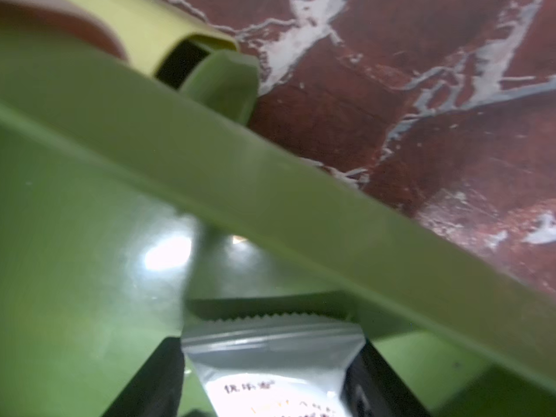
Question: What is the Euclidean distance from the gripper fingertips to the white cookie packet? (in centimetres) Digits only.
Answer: 0.6

